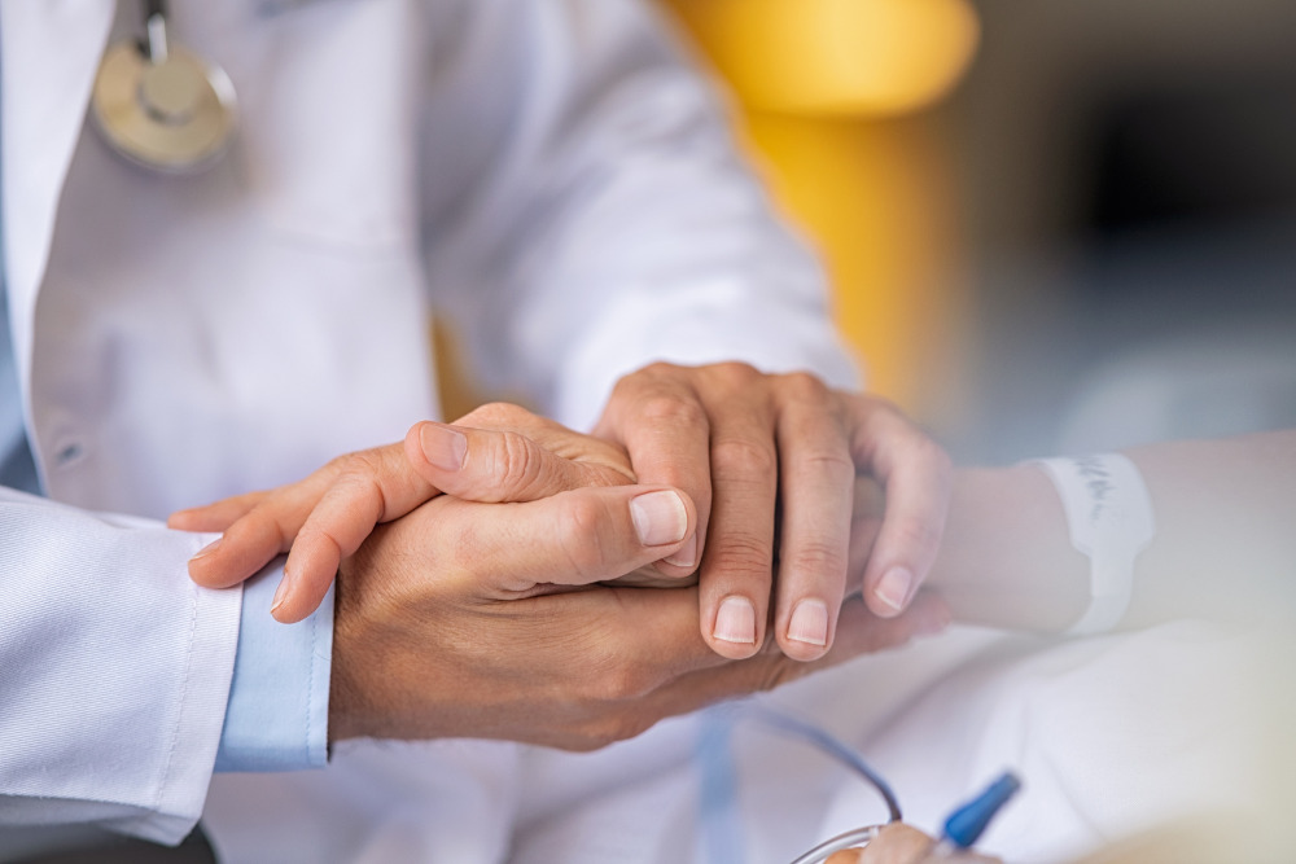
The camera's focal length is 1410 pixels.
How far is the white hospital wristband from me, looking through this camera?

~45.3 cm

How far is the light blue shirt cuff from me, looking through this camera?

~39.8 cm

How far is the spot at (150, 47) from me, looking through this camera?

~51.9 cm

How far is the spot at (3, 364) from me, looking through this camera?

~50.7 cm

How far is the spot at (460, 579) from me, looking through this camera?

~38.2 cm

